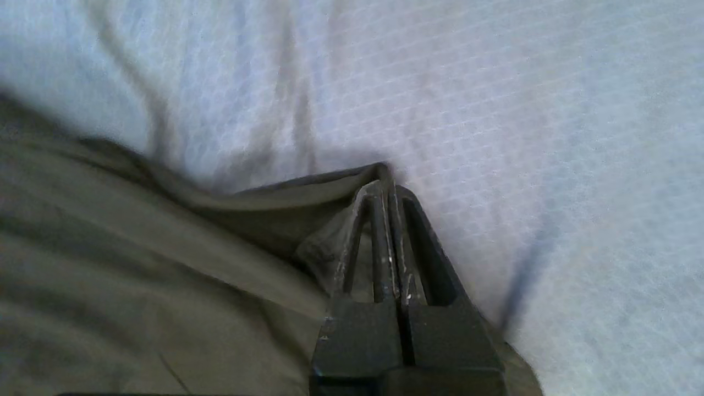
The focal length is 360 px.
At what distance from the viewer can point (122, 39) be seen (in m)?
0.18

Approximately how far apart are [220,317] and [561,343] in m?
0.20

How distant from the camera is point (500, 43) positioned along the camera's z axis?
0.581ft

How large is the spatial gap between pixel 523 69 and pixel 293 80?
0.12 meters

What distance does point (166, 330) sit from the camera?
0.18 meters

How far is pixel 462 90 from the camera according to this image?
0.595 feet

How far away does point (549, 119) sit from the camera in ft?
0.60

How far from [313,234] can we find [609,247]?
166 mm

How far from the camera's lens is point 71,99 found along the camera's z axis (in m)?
0.19

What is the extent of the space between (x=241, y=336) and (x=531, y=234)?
16.6 centimetres

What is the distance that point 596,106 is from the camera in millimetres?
183

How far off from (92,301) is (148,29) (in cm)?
14.6

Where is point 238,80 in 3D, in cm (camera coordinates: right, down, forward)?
(-5.9, -6.2, 18.2)

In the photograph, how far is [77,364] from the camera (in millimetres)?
188

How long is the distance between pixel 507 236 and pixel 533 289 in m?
0.04

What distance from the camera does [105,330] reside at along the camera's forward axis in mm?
186

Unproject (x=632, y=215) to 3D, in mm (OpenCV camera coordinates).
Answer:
(155, 9, 193)

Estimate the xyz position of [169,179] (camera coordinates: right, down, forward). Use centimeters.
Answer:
(-9.6, -1.1, 18.5)
